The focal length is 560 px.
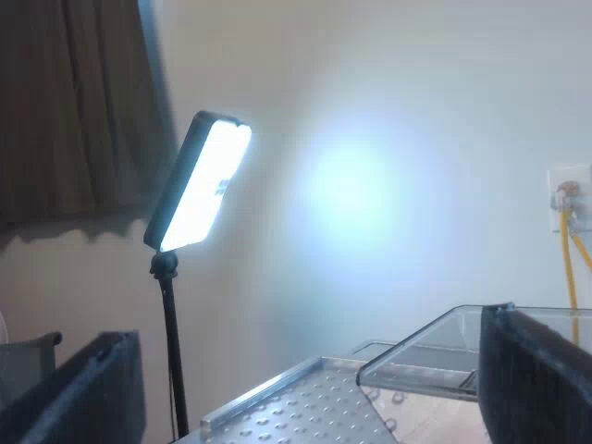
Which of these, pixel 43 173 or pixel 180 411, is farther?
pixel 43 173

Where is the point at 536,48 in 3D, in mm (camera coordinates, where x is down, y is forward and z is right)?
(-346, 1071, 435)

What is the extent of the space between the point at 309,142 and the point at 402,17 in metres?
0.366

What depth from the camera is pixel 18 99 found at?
2.088 metres

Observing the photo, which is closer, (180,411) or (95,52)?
(180,411)

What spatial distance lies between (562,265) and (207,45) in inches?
43.29

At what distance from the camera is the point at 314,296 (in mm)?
1457

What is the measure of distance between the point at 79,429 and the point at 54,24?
2.137 m

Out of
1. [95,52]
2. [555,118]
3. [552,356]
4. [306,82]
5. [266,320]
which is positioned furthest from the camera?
[95,52]

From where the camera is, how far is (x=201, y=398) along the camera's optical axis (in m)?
1.763

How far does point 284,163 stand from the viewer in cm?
147.4

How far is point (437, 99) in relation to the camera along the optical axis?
1.199 meters

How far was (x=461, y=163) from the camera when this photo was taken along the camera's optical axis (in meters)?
1.183

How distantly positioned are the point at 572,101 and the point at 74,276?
1.759 meters

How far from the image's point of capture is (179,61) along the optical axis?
66.32 inches

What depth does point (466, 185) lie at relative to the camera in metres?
1.181

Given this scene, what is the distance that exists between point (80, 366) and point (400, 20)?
49.75 inches

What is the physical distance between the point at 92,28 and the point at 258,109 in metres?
0.709

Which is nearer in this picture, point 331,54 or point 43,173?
point 331,54

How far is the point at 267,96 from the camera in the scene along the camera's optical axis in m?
1.486

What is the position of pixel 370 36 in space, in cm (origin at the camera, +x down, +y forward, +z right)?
(-44.2, 127.9, 14.9)

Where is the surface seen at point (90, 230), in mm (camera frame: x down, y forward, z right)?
(-6, 2012, -758)

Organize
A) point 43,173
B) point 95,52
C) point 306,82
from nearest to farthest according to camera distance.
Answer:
point 306,82
point 95,52
point 43,173
